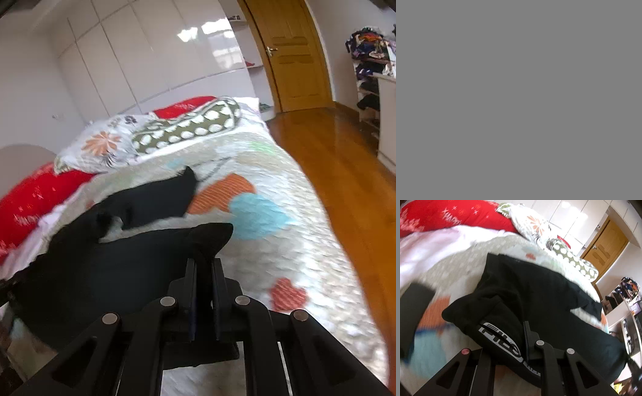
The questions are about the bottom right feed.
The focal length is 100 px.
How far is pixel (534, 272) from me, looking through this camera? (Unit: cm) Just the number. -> 25.9
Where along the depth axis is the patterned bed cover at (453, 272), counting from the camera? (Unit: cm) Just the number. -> 19.5
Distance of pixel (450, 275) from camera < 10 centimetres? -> No
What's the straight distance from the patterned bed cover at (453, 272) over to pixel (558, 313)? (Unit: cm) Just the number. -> 26.4
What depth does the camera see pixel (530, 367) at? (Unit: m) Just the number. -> 0.065
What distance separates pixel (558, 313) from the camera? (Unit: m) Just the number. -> 0.210
